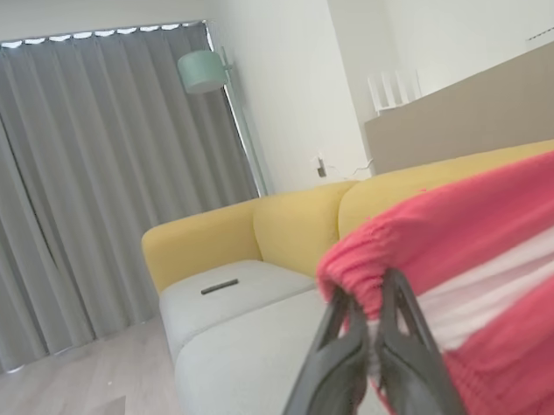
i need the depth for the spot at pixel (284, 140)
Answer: 2.69 metres
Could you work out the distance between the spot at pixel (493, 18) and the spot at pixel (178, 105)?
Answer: 2.65 metres
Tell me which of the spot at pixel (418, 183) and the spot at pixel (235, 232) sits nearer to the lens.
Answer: the spot at pixel (418, 183)
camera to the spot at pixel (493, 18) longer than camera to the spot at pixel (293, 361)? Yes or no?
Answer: yes
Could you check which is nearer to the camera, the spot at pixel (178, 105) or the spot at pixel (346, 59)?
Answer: the spot at pixel (346, 59)
